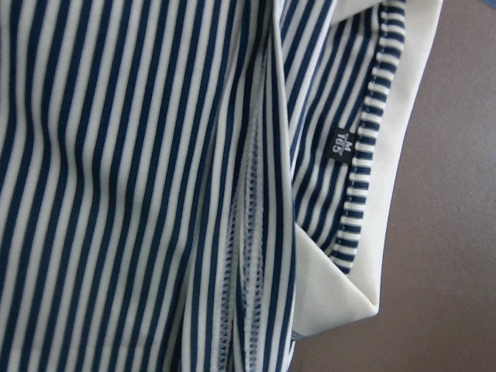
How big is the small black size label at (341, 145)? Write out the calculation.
Actual size ≈ 1.4 cm
Edges: (337, 161), (346, 130)
Size in pixels = √((346 − 337)² + (161 − 130)²) = 32 px
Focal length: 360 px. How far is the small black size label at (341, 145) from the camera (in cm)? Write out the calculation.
Depth = focal length × actual size ÷ size in pixels = 360 × 1.4 ÷ 32 = 15.7 cm
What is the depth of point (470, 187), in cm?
19.6
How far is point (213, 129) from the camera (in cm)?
14.0
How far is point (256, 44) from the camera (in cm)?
14.0
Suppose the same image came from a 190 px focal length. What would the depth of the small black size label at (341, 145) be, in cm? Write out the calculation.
Depth = focal length × actual size ÷ size in pixels = 190 × 1.4 ÷ 32 = 8.3 cm
